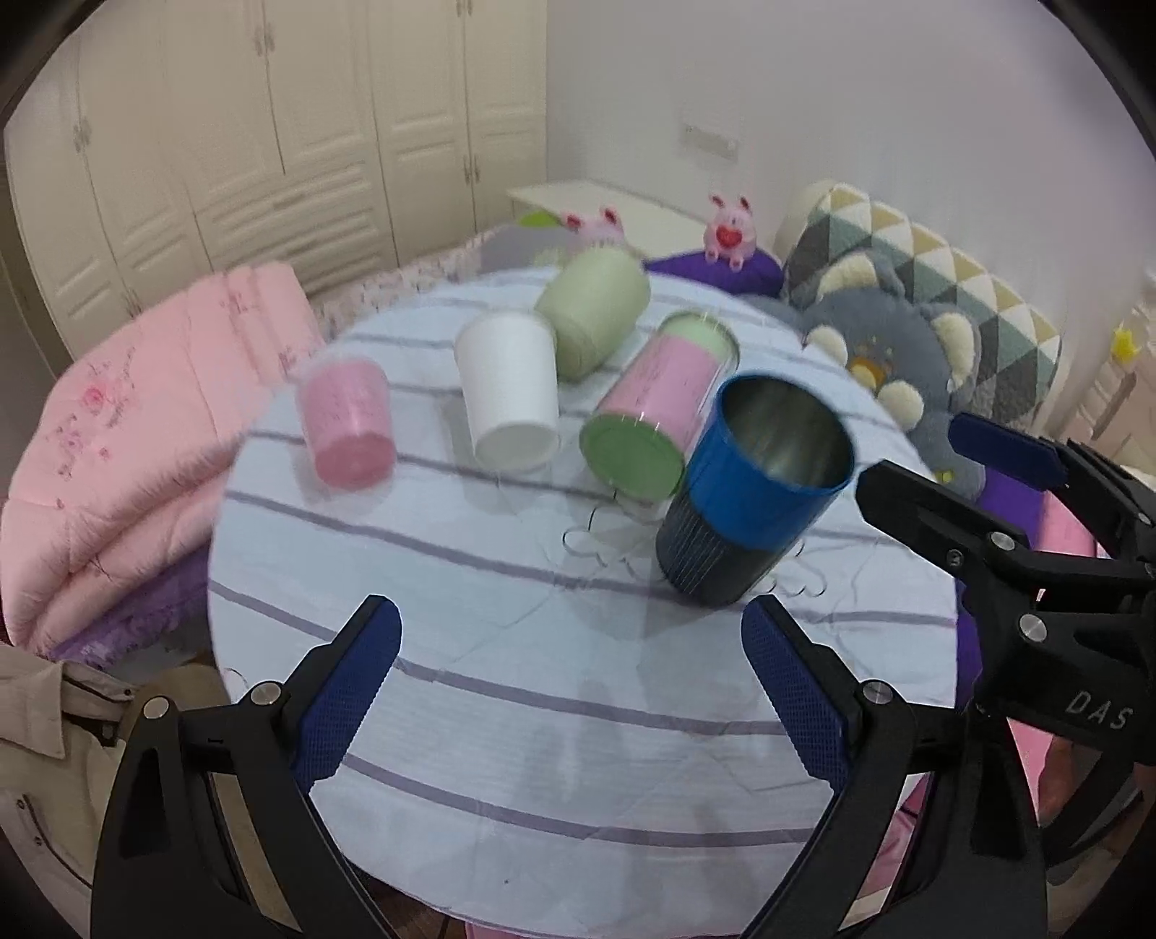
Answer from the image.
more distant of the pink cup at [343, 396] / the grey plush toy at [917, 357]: the grey plush toy
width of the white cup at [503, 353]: 57 mm
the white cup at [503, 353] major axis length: 105 mm
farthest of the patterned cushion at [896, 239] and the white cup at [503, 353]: the patterned cushion
